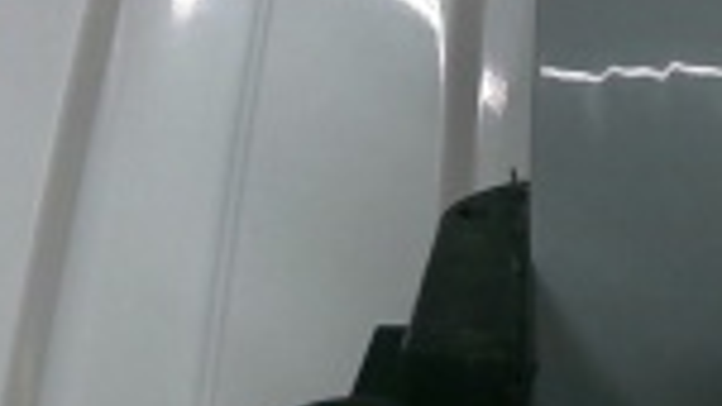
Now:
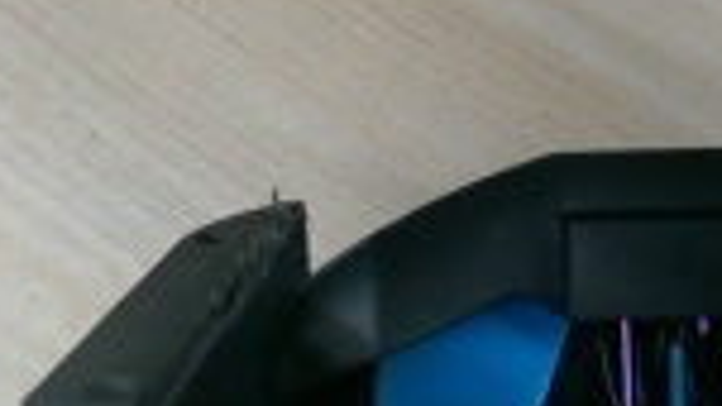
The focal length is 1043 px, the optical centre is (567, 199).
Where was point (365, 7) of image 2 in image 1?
out of view
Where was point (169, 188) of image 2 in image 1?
out of view
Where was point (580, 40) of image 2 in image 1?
out of view
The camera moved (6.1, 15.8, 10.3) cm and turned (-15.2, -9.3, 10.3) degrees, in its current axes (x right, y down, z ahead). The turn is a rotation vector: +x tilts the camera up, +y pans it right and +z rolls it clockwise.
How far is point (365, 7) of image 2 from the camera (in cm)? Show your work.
Match in image 1: out of view, so can't triangulate
Estimated depth ≈ 13.4 cm
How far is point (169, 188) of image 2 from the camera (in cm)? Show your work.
Match in image 1: out of view, so can't triangulate
Estimated depth ≈ 13.3 cm
